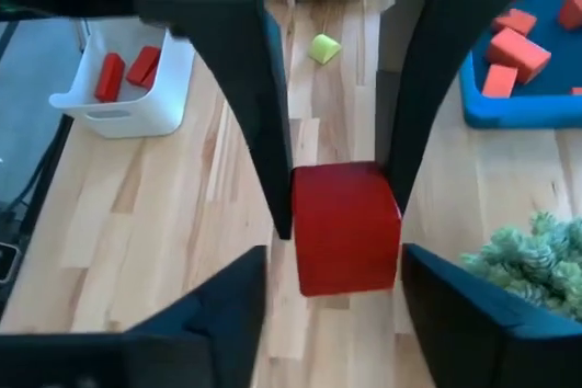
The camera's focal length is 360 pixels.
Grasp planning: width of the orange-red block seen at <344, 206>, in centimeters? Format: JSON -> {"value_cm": 3.0}
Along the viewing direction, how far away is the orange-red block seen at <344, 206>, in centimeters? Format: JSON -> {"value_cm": 10.1}
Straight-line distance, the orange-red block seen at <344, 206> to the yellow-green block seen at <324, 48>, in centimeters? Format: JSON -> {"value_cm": 42.3}
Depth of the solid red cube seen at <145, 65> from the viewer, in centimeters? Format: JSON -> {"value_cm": 50.9}
